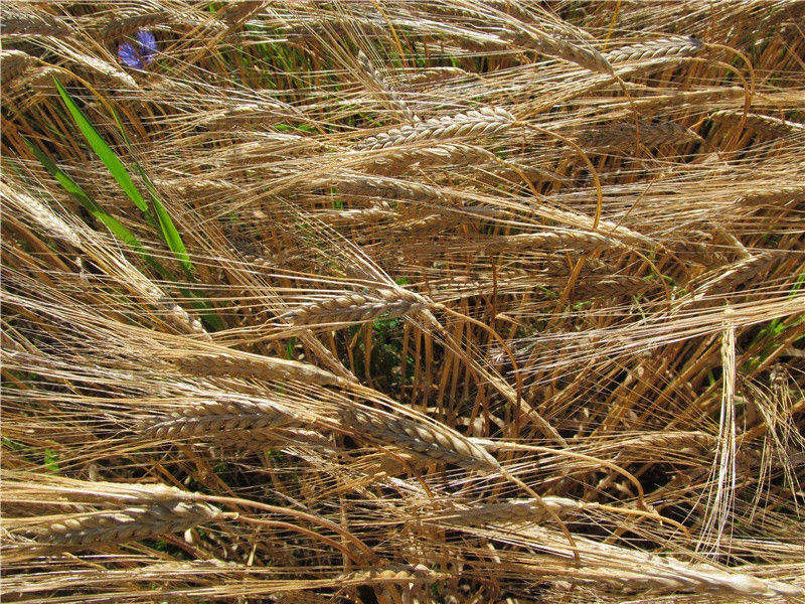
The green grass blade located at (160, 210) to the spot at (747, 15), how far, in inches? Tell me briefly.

Best guess: 13.5 inches.

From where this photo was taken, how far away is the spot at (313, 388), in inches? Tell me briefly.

Estimated at 12.5 inches.

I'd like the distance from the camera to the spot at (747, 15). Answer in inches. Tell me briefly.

That's 17.8 inches.

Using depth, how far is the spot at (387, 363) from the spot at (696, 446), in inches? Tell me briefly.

Just about 7.6 inches.

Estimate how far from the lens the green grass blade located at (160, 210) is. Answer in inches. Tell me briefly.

Around 14.7 inches.

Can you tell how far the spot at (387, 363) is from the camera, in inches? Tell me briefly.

Estimated at 19.8 inches.

